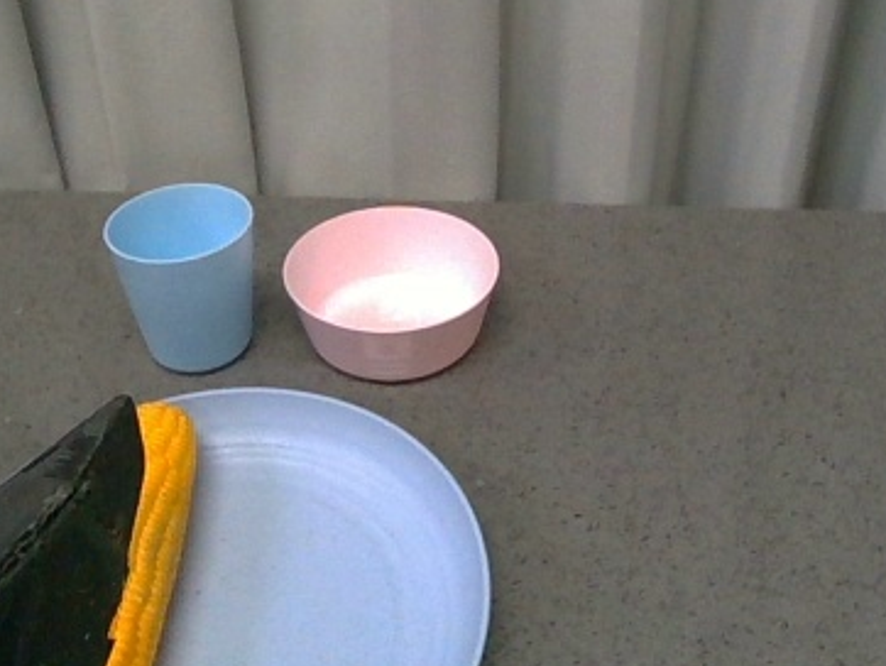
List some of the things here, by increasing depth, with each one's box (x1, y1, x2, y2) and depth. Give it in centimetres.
- blue cup: [103, 184, 255, 372]; 54.8 cm
- pink bowl: [284, 206, 499, 382]; 58.5 cm

